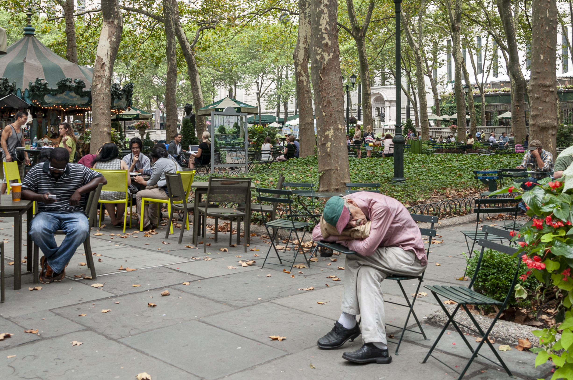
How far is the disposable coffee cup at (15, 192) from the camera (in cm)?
578.9
